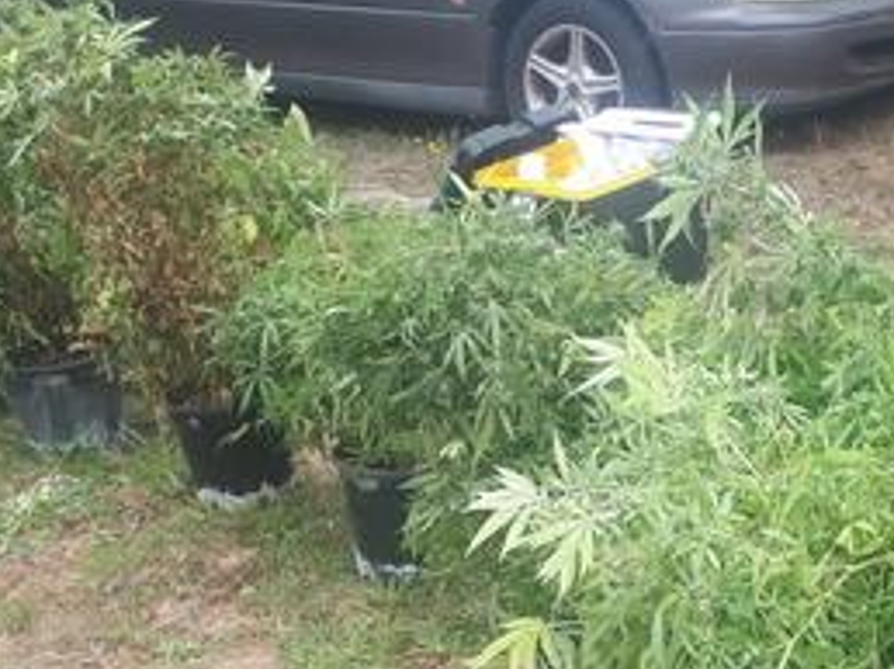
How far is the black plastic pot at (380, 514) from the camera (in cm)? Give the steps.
Edges: (374, 464), (384, 579)
Real span ≈ 26.3 cm
Span in the image = sqrt((384 - 374)^2 + (579 - 464)^2) = 115 px
Focal length ≈ 1850 px
Depth = focal length * real span / span in the image = 1850 * 26.3 / 115 = 423.1 cm
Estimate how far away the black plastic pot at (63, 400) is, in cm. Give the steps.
Edges: (8, 405), (122, 405)
Real span ≈ 31.6 cm
Span in the image = 122 - 8 = 114 px
Depth = focal length * real span / span in the image = 1850 * 31.6 / 114 = 512.8 cm
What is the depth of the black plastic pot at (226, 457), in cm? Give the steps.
Edges: (182, 457), (291, 457)
Real span ≈ 27.6 cm
Span in the image = 291 - 182 = 109 px
Depth = focal length * real span / span in the image = 1850 * 27.6 / 109 = 468.4 cm
